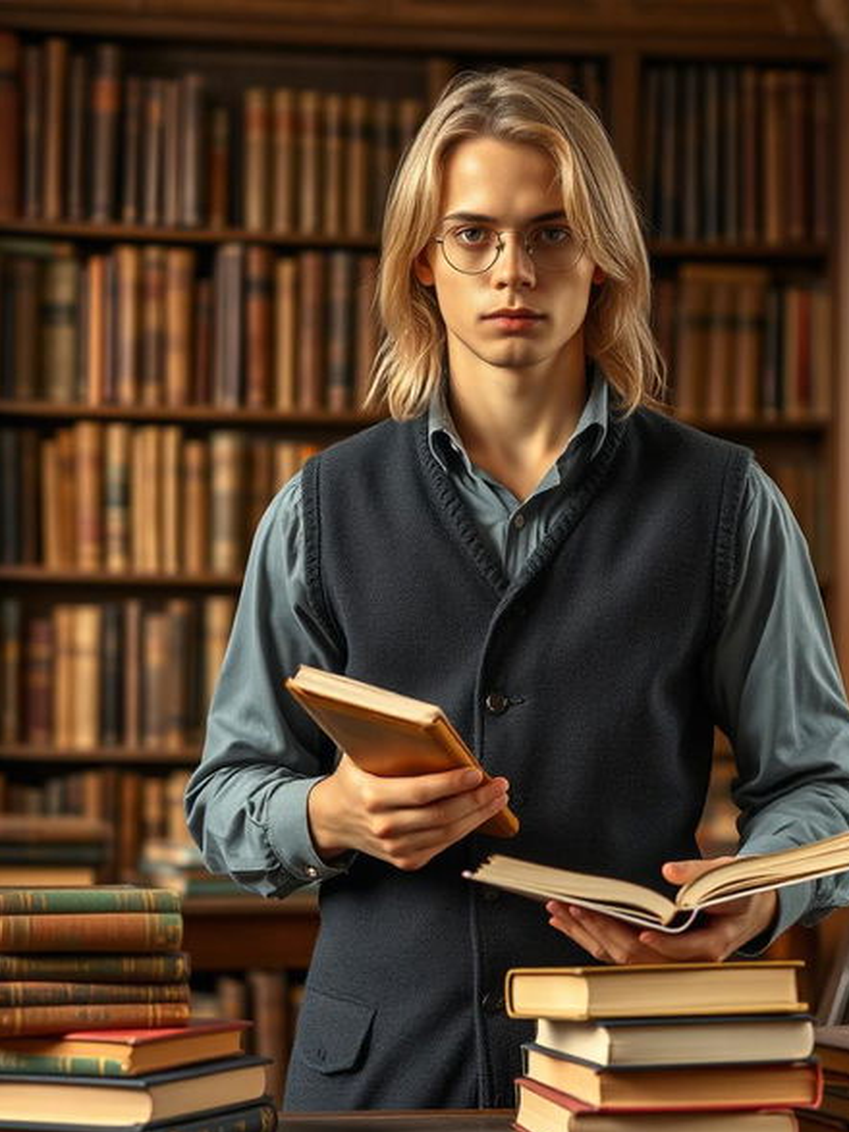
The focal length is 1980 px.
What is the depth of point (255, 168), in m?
4.551
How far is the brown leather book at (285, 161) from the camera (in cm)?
456.2
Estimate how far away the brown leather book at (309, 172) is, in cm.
456.6
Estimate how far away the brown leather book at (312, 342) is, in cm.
456.2
